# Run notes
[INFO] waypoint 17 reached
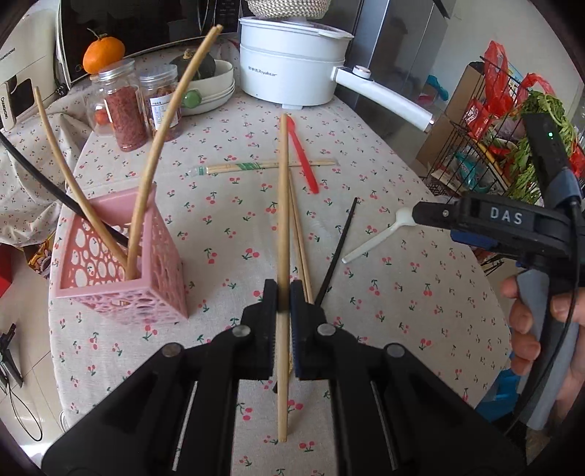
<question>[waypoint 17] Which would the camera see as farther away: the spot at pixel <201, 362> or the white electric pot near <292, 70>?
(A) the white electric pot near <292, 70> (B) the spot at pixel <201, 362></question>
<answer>(A)</answer>
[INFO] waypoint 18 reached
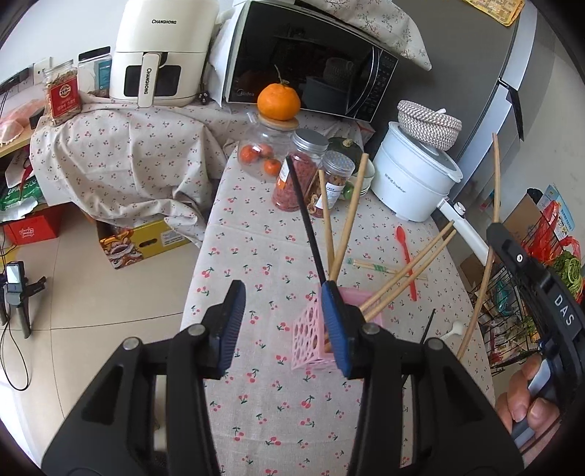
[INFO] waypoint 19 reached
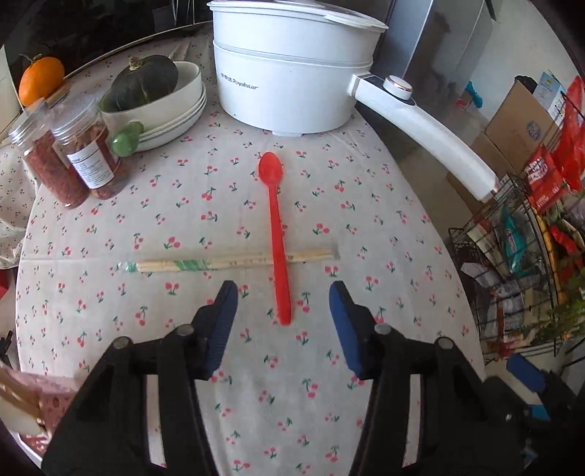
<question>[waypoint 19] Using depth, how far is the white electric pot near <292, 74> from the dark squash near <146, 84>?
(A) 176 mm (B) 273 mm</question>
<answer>(A)</answer>
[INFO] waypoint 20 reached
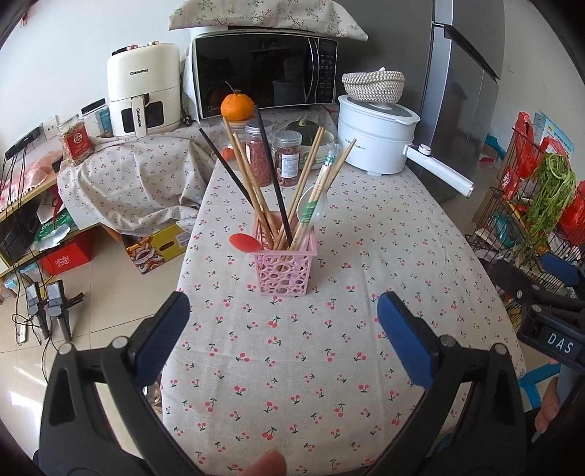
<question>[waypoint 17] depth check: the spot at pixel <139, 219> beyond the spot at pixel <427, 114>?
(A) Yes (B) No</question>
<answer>(B)</answer>
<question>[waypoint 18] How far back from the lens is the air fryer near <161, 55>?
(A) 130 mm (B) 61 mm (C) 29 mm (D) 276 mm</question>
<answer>(D)</answer>
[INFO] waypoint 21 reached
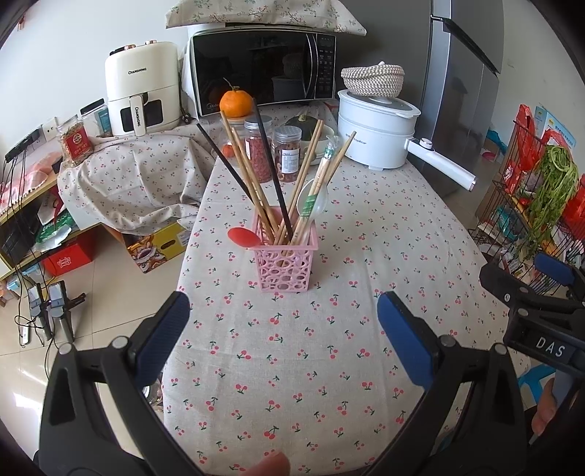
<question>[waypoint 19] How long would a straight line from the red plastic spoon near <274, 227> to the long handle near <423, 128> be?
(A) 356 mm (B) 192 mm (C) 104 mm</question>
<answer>(B)</answer>
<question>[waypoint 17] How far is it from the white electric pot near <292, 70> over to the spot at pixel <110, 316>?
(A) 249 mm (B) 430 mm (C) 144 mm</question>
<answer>(B)</answer>
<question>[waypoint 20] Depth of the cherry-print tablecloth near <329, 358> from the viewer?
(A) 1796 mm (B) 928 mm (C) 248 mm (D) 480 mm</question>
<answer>(C)</answer>
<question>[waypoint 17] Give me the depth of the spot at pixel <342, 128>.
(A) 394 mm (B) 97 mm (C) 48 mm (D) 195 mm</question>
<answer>(A)</answer>
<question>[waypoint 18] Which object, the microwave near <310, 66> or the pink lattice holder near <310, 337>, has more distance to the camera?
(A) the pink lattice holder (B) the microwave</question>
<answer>(B)</answer>
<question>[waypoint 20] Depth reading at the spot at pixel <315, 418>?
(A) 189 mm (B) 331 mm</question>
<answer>(A)</answer>
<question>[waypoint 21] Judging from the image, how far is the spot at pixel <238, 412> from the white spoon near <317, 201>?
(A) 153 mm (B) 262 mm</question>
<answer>(B)</answer>
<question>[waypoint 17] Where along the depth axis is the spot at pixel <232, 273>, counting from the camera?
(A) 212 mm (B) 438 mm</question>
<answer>(A)</answer>
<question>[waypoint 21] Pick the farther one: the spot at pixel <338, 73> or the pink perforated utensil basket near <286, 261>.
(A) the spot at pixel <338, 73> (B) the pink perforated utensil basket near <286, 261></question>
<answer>(A)</answer>
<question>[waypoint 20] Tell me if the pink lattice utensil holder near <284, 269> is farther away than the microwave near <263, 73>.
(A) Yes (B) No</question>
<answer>(B)</answer>
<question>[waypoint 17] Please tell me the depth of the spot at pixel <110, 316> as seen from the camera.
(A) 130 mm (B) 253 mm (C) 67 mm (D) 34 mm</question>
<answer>(A)</answer>
